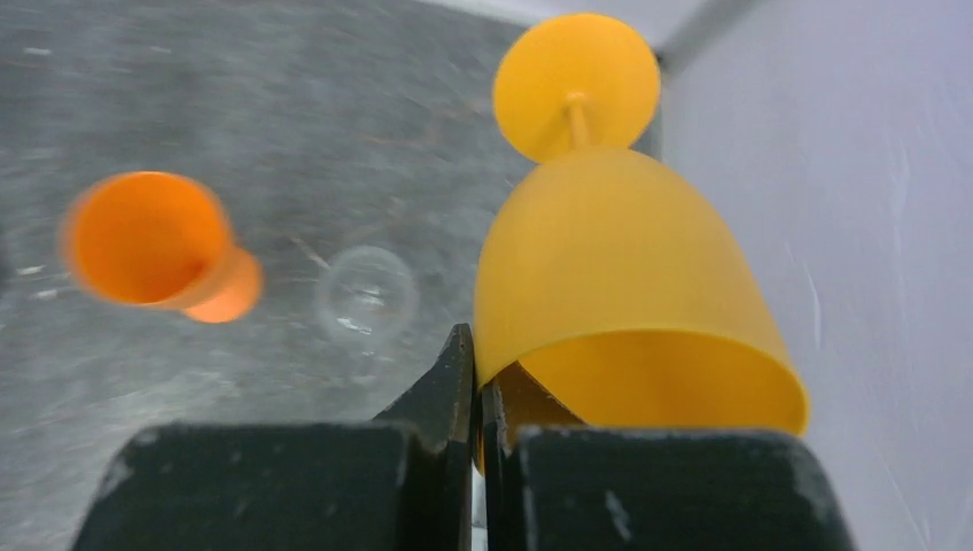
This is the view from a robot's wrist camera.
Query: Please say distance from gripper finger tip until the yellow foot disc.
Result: Something like 13.3 centimeters.
